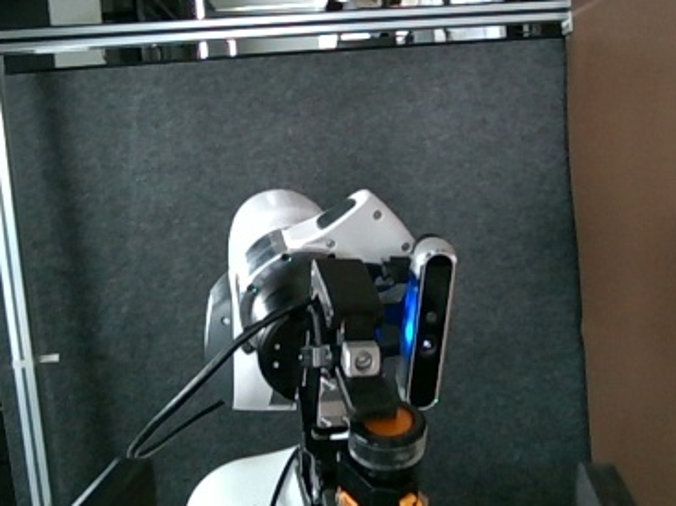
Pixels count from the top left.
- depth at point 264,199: 0.6 m
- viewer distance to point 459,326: 1.6 m
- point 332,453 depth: 0.4 m
